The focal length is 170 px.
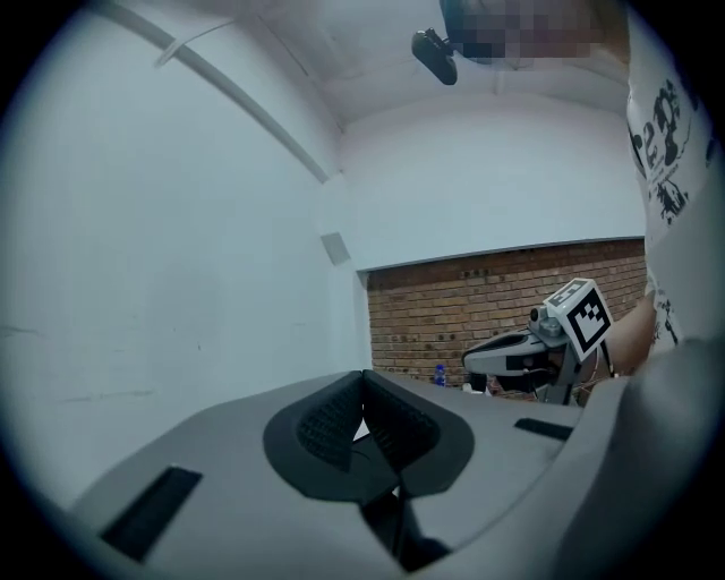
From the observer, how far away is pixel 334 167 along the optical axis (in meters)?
1.445

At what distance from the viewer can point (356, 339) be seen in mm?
1210

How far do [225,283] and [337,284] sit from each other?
0.815m

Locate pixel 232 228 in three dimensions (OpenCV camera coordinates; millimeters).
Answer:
(-567, -254, 616)

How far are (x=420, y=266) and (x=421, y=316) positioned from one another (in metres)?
0.397

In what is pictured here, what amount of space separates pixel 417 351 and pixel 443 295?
1.586 ft

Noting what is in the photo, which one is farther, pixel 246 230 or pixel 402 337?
pixel 402 337

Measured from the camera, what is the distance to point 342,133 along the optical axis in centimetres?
170.1

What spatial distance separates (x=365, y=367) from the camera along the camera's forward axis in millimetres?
1280

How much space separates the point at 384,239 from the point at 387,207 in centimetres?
28.5

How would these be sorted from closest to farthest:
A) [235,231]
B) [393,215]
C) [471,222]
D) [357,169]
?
[235,231] < [471,222] < [393,215] < [357,169]

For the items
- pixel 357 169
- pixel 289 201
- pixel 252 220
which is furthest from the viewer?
pixel 357 169

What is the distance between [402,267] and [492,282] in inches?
27.90

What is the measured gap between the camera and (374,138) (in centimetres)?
150.1

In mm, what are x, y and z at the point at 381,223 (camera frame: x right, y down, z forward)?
(143, -513, 1337)

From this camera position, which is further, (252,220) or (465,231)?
(465,231)

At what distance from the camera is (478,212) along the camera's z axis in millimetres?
1055

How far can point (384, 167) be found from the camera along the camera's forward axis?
140.1 centimetres

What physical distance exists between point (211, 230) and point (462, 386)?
1727 millimetres

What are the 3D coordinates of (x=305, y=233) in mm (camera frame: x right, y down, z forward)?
(-387, -352, 1078)

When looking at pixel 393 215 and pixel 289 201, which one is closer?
pixel 289 201

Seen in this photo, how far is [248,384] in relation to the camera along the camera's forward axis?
593mm

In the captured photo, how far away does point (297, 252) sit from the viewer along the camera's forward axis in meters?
0.994
